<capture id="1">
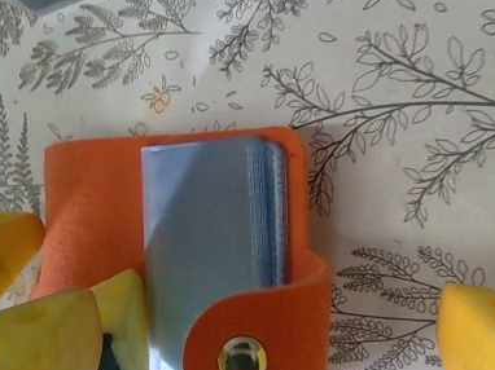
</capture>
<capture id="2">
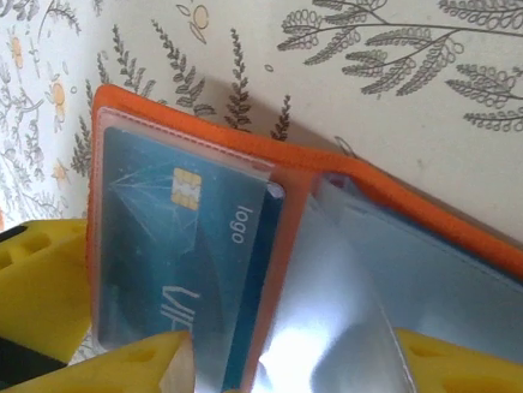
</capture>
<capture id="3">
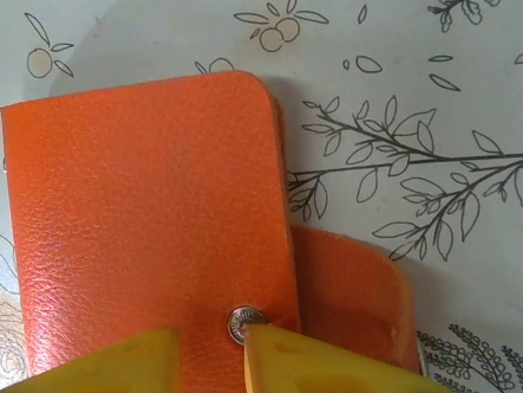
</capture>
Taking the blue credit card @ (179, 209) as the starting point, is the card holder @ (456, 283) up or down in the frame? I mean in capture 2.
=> down
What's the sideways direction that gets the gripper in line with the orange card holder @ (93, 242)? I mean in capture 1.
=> left
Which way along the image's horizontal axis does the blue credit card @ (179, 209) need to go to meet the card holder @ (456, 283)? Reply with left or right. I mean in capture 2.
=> right
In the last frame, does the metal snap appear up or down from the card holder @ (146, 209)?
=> down
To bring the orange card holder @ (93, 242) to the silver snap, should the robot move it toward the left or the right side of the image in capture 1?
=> right
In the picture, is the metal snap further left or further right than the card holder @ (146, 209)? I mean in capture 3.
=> right
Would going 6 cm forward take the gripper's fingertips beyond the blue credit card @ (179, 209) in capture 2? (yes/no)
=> yes
